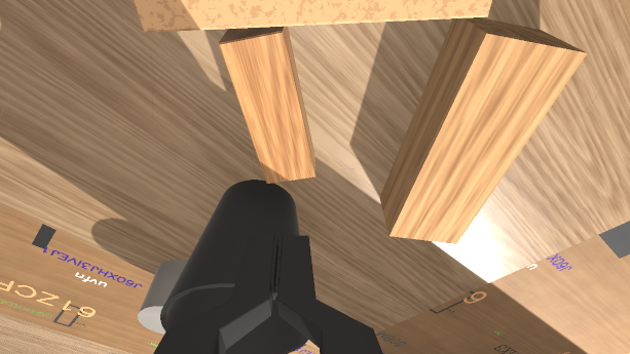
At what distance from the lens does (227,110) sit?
0.21 meters

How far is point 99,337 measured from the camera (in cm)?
40.4

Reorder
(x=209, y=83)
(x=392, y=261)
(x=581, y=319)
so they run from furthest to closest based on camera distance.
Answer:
(x=581, y=319), (x=392, y=261), (x=209, y=83)

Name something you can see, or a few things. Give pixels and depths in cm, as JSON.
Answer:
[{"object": "block", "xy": [270, 100], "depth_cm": 18.3}, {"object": "cup", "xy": [223, 262], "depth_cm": 17.8}]

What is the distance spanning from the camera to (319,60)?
0.644ft

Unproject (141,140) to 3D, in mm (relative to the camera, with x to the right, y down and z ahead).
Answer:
(-120, -26, 228)

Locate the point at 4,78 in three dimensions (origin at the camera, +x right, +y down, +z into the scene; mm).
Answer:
(-189, -60, 200)

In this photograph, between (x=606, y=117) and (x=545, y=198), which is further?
(x=545, y=198)

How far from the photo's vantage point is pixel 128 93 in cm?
20.7

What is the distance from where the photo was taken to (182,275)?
0.19 m

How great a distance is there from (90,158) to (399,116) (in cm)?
21.9

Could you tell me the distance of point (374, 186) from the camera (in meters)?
0.26

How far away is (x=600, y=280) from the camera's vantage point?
0.34 meters

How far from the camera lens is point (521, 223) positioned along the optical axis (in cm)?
28.4

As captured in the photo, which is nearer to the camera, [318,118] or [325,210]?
[318,118]

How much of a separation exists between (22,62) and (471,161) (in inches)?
10.62

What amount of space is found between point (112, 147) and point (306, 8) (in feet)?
0.63

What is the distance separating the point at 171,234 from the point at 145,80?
14.1 cm
